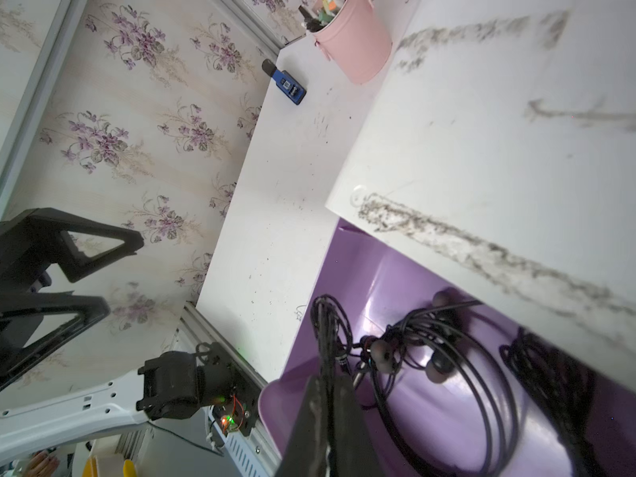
Input: Would the black earphones at [381, 355] be farther from the viewpoint than the spot at pixel [543, 427]?
Output: yes
Input: I'd like to know the distance between the black earphones at [381, 355] and the spot at pixel [206, 342]. Use inches. A rough figure will do.
Output: 20
Input: Estimate the distance between the camera and the spot at pixel [446, 41]. Use inches. A rough figure will do.
Output: 4
Input: Estimate how far the spot at pixel [94, 340] lies from the spot at pixel [352, 307] in the physical scene. Use inches. A rough figure will do.
Output: 28
Input: How far from the spot at pixel [387, 371] is the spot at pixel [543, 427] (inches)? A rough figure will do.
Output: 3
